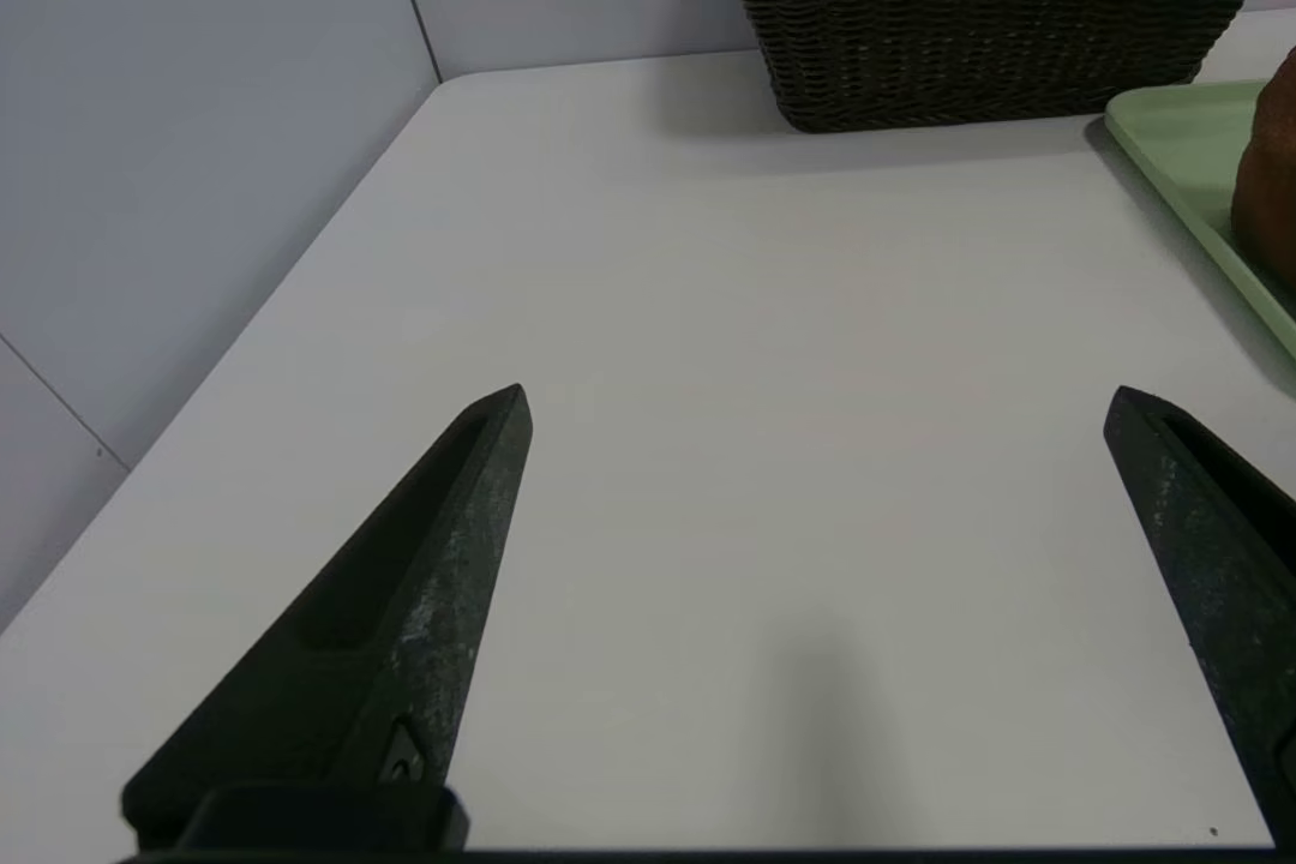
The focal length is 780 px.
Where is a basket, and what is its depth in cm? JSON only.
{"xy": [882, 64], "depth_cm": 41.7}
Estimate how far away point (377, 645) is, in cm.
7.3
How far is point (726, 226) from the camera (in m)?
0.378
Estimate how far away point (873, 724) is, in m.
0.196
